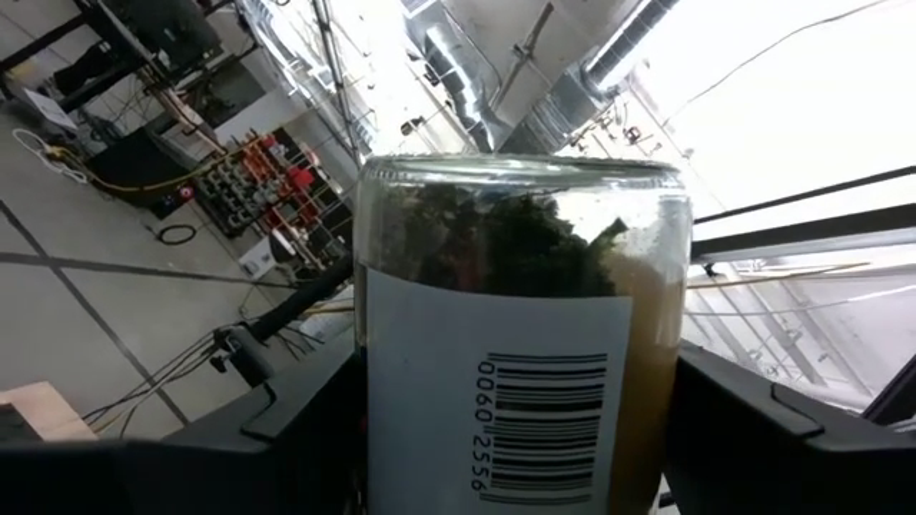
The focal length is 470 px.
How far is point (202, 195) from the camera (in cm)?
434.7
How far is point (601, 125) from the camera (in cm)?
306.0
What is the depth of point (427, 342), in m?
0.07
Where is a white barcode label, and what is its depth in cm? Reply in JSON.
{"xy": [537, 415], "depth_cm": 6.9}
